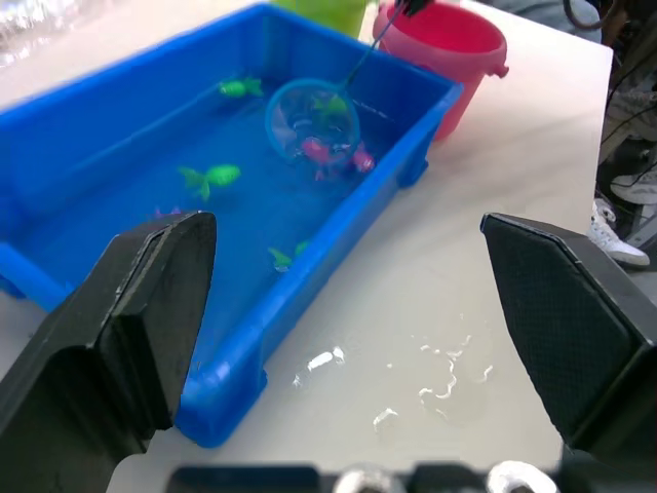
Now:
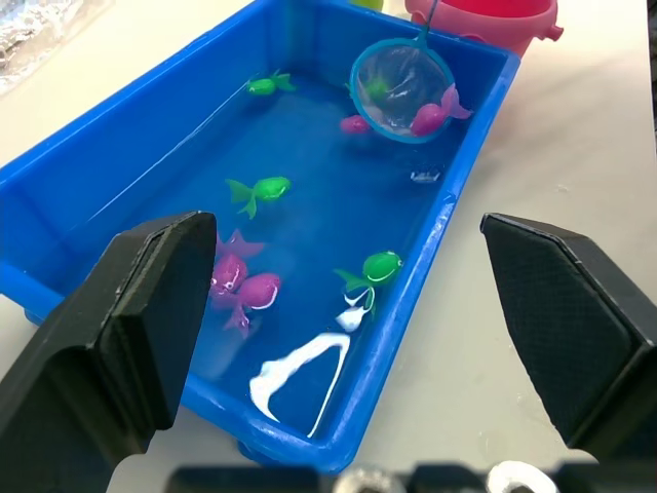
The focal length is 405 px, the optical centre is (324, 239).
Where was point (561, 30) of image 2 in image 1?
[507, 69]
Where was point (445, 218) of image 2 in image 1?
[362, 209]
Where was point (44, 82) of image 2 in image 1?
[37, 65]
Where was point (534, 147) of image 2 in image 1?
[479, 171]
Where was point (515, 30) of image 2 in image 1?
[466, 64]
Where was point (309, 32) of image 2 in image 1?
[282, 46]
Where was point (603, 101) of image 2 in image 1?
[550, 139]
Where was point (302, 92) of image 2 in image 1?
[272, 100]
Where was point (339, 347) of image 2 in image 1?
hidden
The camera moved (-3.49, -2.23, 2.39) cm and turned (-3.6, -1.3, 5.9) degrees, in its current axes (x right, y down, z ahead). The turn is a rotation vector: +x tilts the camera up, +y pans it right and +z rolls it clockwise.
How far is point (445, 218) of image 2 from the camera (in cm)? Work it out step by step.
In image 1: (362, 209)
Lens distortion: small
With the camera's turn undone = (362, 209) rotated by (3.6, 1.3, -5.9) degrees = (367, 179)
Shift in x = 367 - 445 = -78 px
Pixels from centre = 367 - 324 = 43 px
Depth = (focal length × move right - pixels from centre × move ahead) / shift = (405 × (-3.49) - 43 × 2.39) / (-78) = (-1413.45 - 102.77) / (-78) = -1516.22 / (-78) = 19.4 cm
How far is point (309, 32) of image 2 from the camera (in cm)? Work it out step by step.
In image 1: (282, 46)
Lens distortion: small
With the camera's turn undone = (282, 46) rotated by (3.6, 1.3, -5.9) degrees = (269, 19)
Shift in x = 269 - 309 = -40 px
Pixels from centre = 269 - 324 = -55 px
Depth = (focal length × move right - pixels from centre × move ahead) / shift = (405 × (-3.49) - (-55) × 2.39) / (-40) = (-1413.45 - (-131.45)) / (-40) = -1282 / (-40) = 32.0 cm
